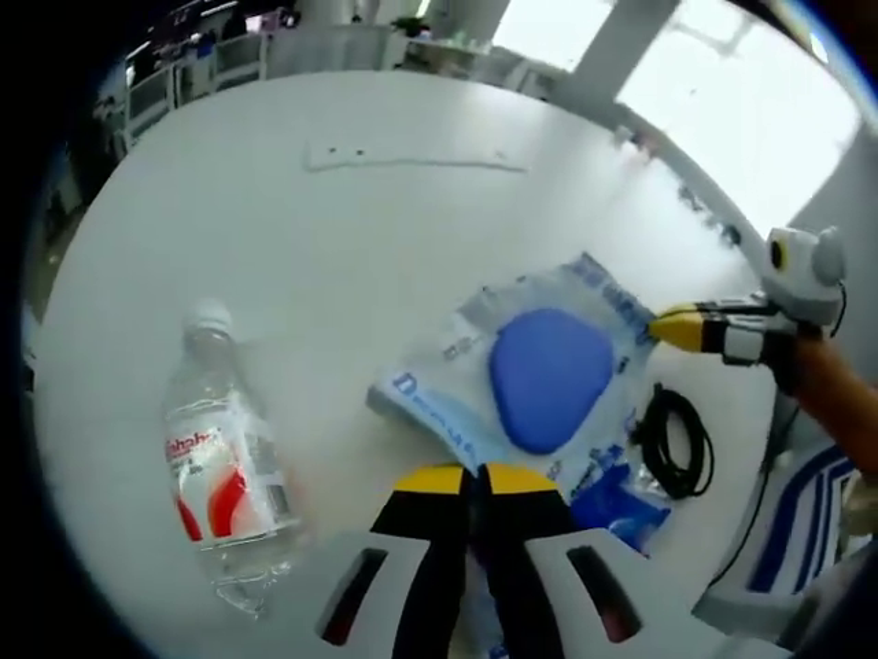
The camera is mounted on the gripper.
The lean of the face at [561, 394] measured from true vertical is 86 deg.
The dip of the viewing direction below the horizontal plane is 57 deg.
